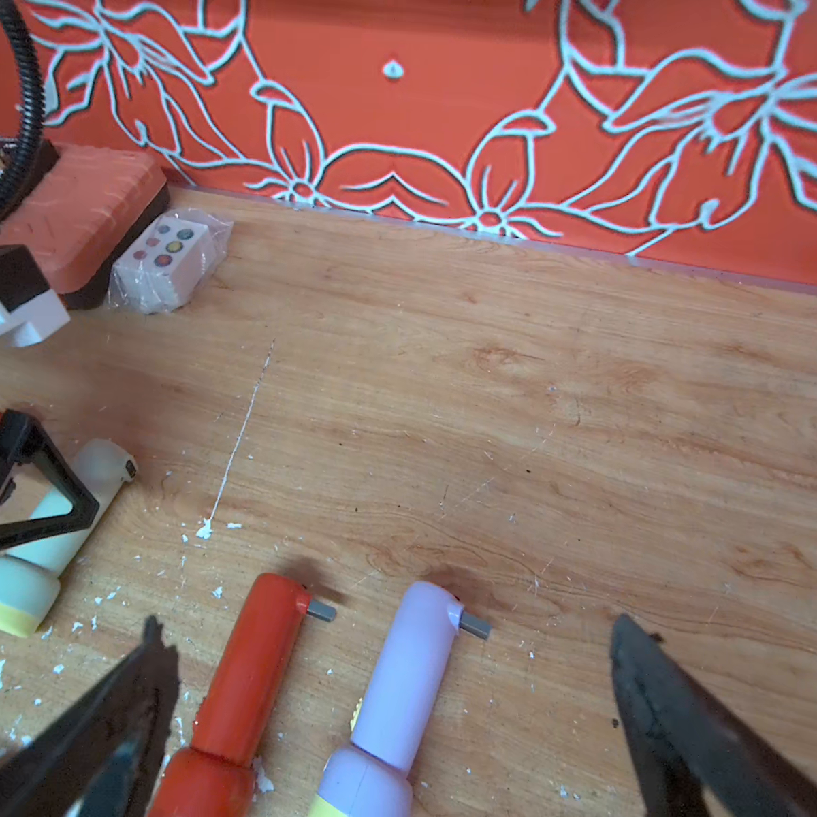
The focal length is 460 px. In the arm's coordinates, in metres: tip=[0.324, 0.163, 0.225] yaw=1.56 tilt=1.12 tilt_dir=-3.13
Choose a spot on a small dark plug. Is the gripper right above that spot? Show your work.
Small dark plug: pixel (129, 466)
Spot straight below the gripper: (402, 731)
Gap right in the image ≈ -0.209 m
Gap up in the image ≈ 0.155 m
Image right, in the arm's axes = (cos(yaw), sin(yaw)) = (cos(1.56), sin(1.56)) = (0.011, 1.000)
Image up, in the arm's axes = (-sin(yaw), cos(yaw)) = (-1.000, 0.011)
Move = gap right × image right + gap up × image up = -0.209 × (0.011, 1.000) + 0.155 × (-1.000, 0.011) = (-0.157, -0.207) m
Target = tip + move = (0.324, 0.163) + (-0.157, -0.207) = (0.167, -0.044) m
Length of the move = √((-0.157)² + (-0.207)²) = 0.260 m
Lined up (within 0.02 m)? 0.260 ≥ 0.02, so no
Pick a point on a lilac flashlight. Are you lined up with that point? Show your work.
Lilac flashlight: pixel (404, 680)
Spot straight below the gripper: (402, 731)
Gap right in the image ≈ 0.001 m
Gap up in the image ≈ 0.022 m
Image right, in the arm's axes = (cos(yaw), sin(yaw)) = (cos(1.56), sin(1.56)) = (0.011, 1.000)
Image up, in the arm's axes = (-sin(yaw), cos(yaw)) = (-1.000, 0.011)
Move = gap right × image right + gap up × image up = 0.001 × (0.011, 1.000) + 0.022 × (-1.000, 0.011) = (-0.022, 0.001) m
Target = tip + move = (0.324, 0.163) + (-0.022, 0.001) = (0.302, 0.164) m
Length of the move = √((-0.022)² + 0.001²) = 0.022 m
Lined up (within 0.02 m)? 0.022 ≥ 0.02, so no
